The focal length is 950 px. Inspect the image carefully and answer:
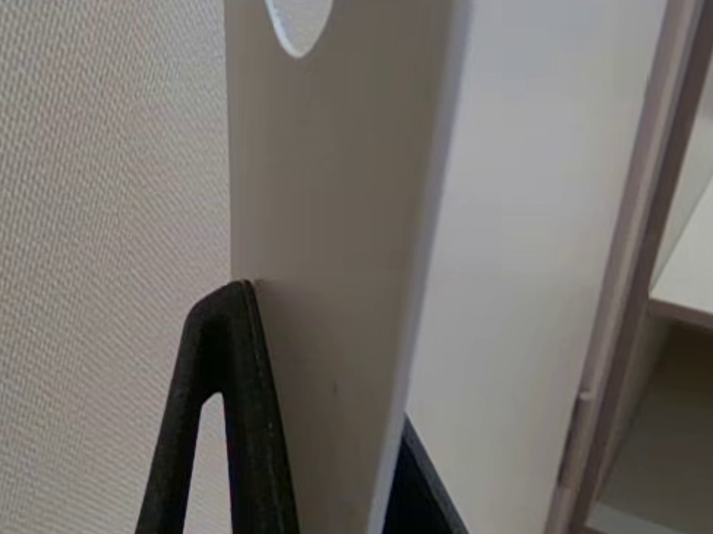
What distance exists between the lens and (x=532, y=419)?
2.753 ft

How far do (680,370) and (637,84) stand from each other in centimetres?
66.4

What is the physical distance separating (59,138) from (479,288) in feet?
1.27

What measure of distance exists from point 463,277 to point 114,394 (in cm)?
30.8

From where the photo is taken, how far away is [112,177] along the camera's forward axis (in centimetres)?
20.4

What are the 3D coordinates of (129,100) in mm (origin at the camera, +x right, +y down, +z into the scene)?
(-49, -36, 205)

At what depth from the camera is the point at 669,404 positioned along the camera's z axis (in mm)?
1325

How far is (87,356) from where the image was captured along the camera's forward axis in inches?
8.32

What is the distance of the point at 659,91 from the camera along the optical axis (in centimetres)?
85.5

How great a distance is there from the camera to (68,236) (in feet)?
0.64

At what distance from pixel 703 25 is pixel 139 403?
73.2 cm

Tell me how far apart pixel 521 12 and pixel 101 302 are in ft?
1.07

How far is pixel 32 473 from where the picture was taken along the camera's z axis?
0.663 feet

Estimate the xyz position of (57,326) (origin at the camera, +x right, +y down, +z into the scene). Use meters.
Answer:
(-0.064, 0.013, 0.199)

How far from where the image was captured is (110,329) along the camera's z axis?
21.8 cm

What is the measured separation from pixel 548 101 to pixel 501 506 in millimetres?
374

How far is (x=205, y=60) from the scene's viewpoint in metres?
0.23

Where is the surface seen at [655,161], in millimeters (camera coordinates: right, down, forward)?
(254, -90, 915)
